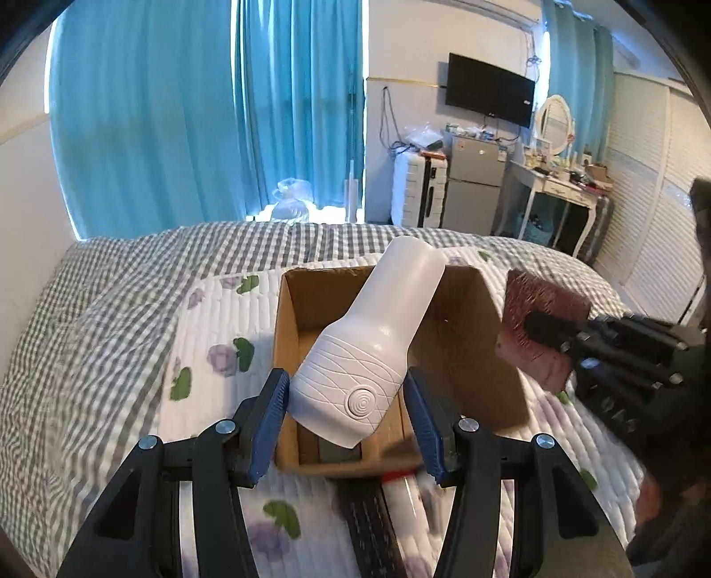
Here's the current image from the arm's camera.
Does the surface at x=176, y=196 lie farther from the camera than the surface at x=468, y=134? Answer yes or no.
no

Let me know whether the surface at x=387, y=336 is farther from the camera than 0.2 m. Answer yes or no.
no

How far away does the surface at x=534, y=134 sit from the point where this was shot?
1.38 m

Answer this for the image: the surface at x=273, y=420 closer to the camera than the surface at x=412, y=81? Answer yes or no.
yes

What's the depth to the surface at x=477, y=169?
1.45 m

